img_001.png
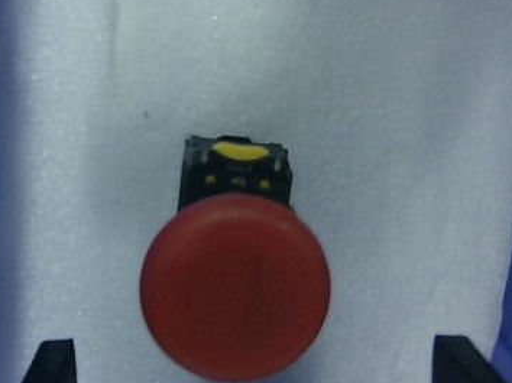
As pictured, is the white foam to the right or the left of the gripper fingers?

right

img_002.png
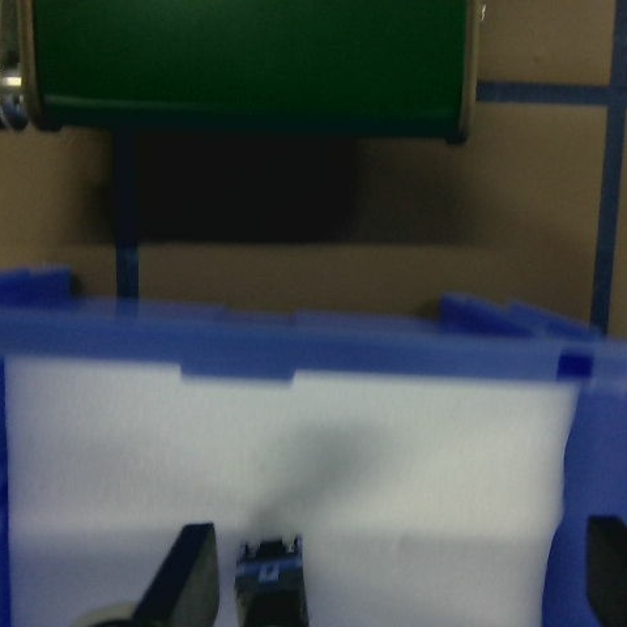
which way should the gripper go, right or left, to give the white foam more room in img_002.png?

left

